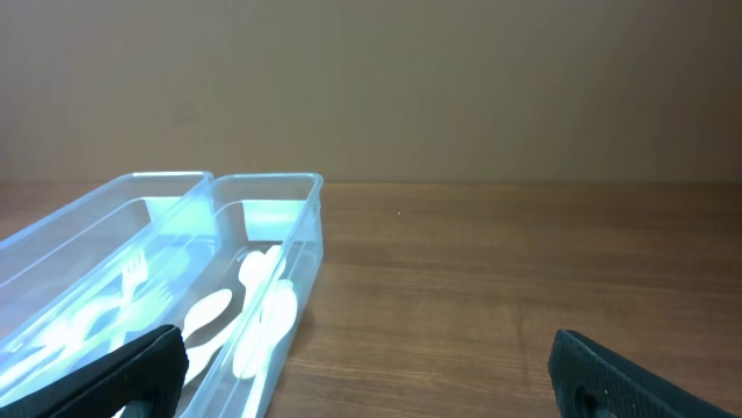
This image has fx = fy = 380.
What's the straight-line gap from fingertip to the white spoon at (210, 307)?
=> 33.2 cm
